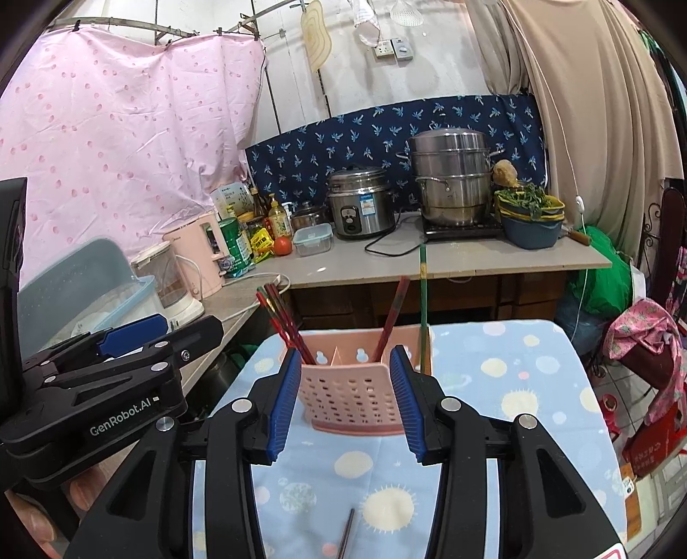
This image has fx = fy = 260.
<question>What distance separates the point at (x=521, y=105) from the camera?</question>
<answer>75.6 cm</answer>
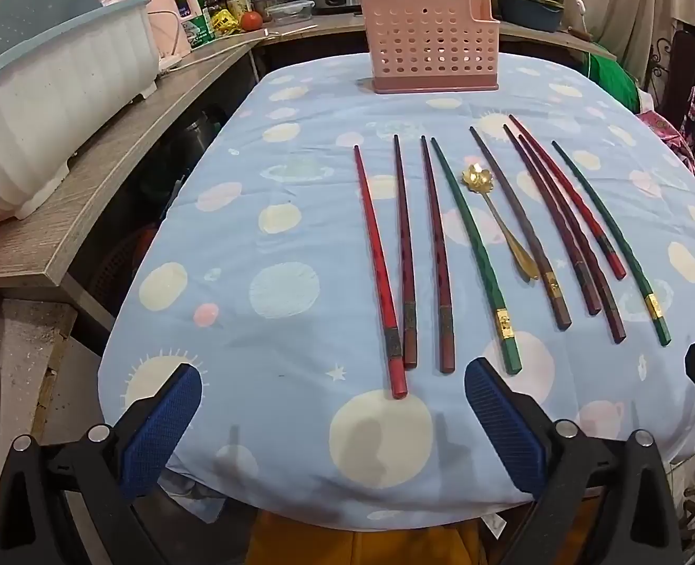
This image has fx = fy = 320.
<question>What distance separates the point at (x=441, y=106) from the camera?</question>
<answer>34.0 cm</answer>
